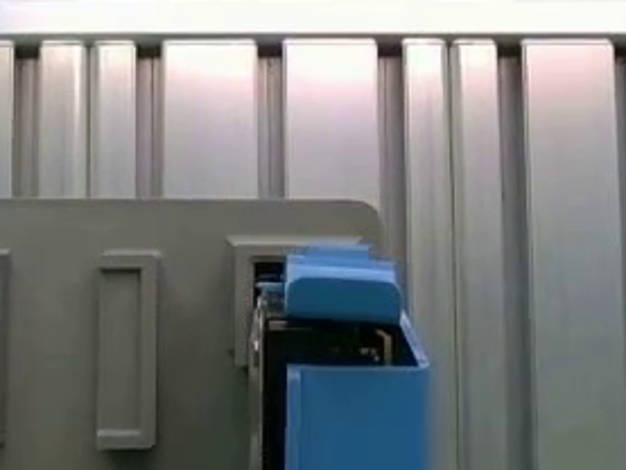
range to the surface at (188, 351) - 278 mm.
depth to the surface at (620, 360) - 301 mm.
dist the surface at (188, 351) to the surface at (620, 360) - 141 mm.
line length the surface at (618, 310) to the surface at (593, 410) - 33 mm.
estimated depth of the surface at (392, 138) - 297 mm.
the surface at (62, 444)–the surface at (23, 369) distance - 26 mm.
